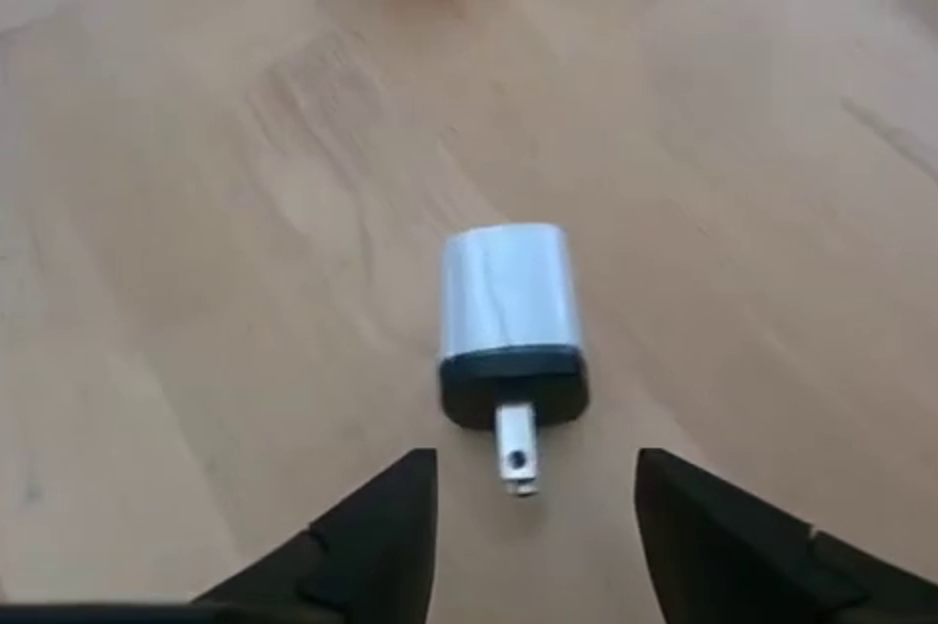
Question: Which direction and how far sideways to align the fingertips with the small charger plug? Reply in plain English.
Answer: About 0.3 centimetres to the left, I think.

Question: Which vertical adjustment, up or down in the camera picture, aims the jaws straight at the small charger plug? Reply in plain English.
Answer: Up in the wrist-cam view.

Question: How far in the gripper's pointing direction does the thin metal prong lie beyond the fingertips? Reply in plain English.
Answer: 1.6 centimetres from the fingertips.

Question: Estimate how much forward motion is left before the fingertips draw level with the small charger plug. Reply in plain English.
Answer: Roughly 1.5 centimetres ahead of the tips.

